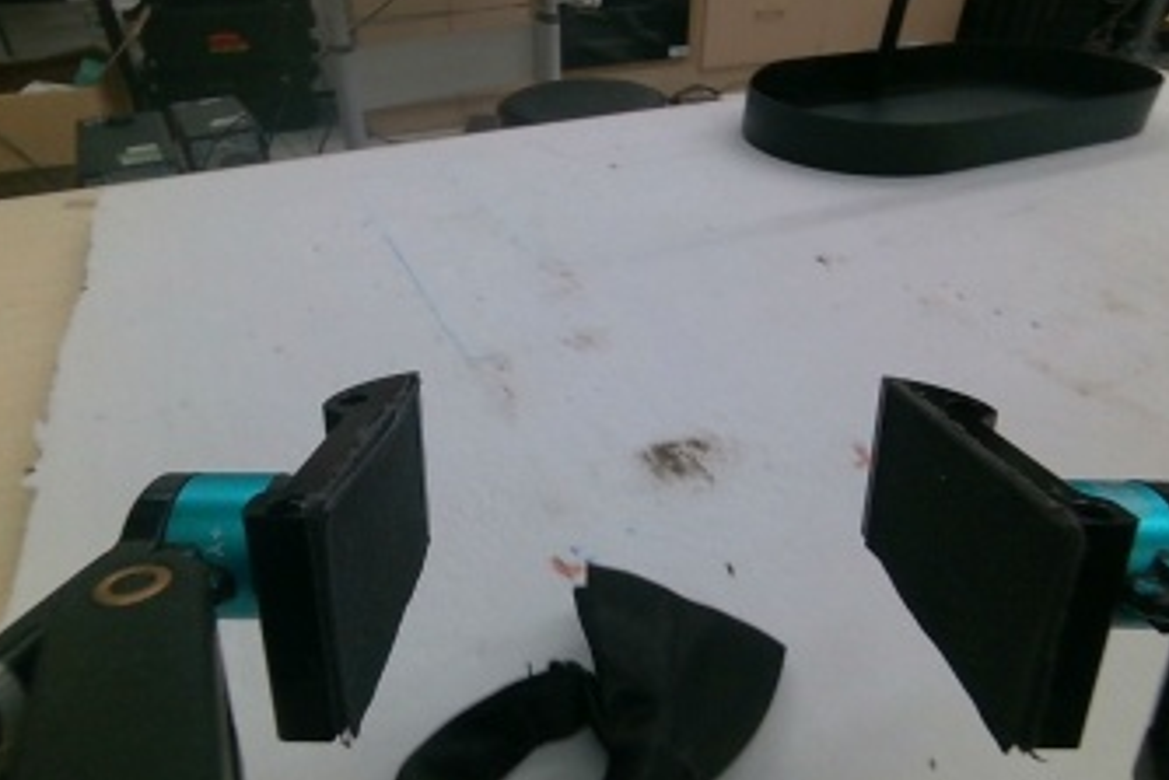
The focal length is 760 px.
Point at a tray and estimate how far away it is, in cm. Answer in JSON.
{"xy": [953, 138], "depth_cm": 41.7}
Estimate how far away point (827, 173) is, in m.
0.433
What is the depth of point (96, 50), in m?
2.266
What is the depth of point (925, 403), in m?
0.093
